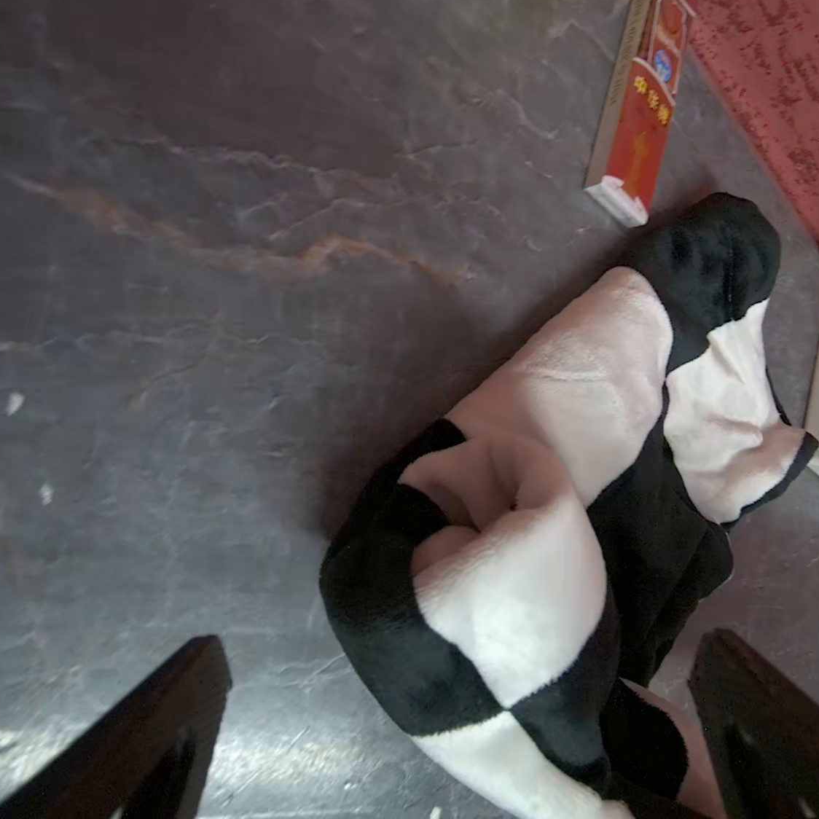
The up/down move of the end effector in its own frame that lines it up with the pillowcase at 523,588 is 1.9 in down.
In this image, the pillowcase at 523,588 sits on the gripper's right.
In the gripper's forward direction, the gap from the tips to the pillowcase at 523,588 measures 2.3 in.
